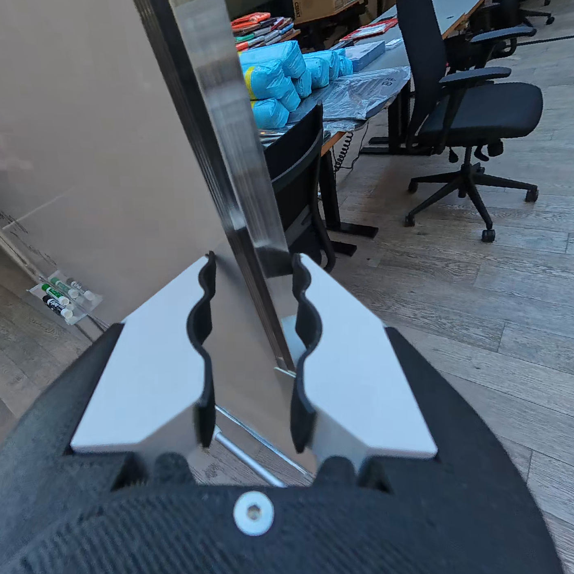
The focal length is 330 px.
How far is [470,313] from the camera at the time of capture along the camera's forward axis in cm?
154.2

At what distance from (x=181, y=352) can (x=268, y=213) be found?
69 mm

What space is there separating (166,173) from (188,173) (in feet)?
0.054

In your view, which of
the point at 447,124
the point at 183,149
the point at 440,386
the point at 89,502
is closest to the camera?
the point at 89,502

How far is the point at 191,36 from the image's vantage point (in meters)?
0.092

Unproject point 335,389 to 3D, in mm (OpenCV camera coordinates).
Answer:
(10, 23, 76)

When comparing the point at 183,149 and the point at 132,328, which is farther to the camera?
the point at 183,149

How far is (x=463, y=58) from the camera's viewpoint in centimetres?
227.8

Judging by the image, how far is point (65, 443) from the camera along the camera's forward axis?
0.059 metres

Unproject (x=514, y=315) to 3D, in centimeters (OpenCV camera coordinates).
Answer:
(95.0, 11.7, 149.5)

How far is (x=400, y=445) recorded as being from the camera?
6.6 cm

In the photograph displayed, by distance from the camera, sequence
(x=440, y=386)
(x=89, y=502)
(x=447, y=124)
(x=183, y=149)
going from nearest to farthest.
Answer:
(x=89, y=502)
(x=440, y=386)
(x=183, y=149)
(x=447, y=124)

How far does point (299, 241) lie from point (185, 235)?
3.470ft

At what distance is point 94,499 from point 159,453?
1.3 cm

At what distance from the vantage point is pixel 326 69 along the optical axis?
1453 mm

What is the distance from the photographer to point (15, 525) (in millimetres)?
48

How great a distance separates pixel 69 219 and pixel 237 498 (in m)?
0.288

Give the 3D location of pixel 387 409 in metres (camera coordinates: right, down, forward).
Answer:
(0.021, 0.026, 0.073)

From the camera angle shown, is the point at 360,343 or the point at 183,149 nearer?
the point at 360,343

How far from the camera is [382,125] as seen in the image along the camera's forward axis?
322.2 centimetres

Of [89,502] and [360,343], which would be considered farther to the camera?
[360,343]

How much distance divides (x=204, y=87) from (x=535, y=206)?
2.325 meters

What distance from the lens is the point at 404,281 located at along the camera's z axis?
1.758 metres
